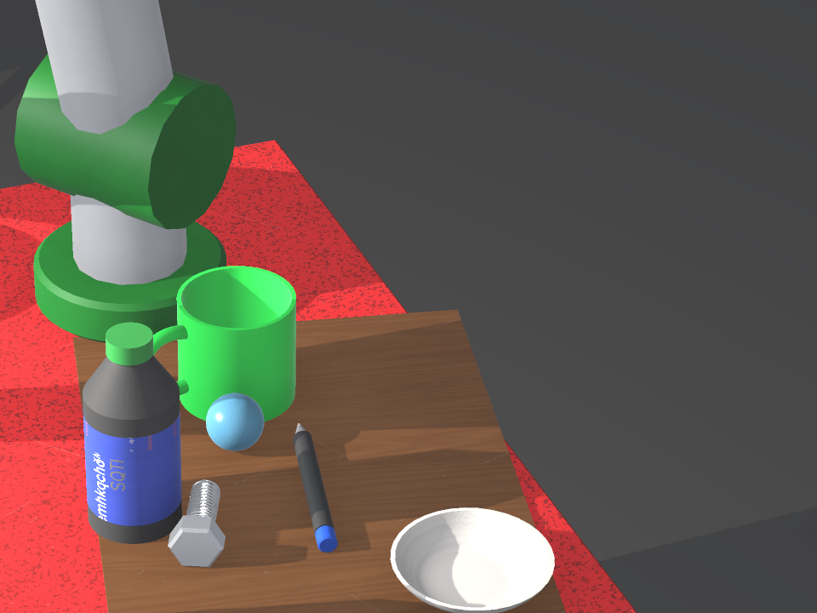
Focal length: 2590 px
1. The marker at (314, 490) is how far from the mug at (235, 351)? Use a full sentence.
Between the mug at (235, 351) and the marker at (314, 490), the distance is 0.4 ft.
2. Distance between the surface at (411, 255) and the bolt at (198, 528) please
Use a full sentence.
The 3D distance between the surface at (411, 255) and the bolt at (198, 528) comes to 5.9 ft.
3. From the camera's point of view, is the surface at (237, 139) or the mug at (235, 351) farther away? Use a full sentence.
In terms of distance to the camera, between the mug at (235, 351) and the surface at (237, 139) the larger belongs to the surface at (237, 139).
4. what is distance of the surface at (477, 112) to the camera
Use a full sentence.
The distance from the camera to the surface at (477, 112) is 12.3 ft.
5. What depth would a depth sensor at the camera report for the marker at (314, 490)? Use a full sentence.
Relative to the camera, the marker at (314, 490) sits at a depth of 5.6 ft.
